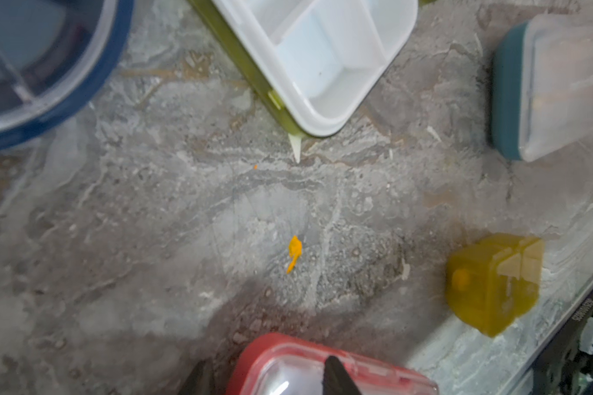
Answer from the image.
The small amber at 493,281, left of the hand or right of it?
Right.
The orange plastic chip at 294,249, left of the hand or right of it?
Right.
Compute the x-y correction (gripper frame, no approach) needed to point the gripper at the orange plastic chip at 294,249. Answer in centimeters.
1.0 cm right, then 2.3 cm up.
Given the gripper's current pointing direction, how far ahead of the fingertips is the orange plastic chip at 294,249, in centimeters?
About 3.0 cm.
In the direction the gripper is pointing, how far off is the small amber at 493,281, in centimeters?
About 5.3 cm.
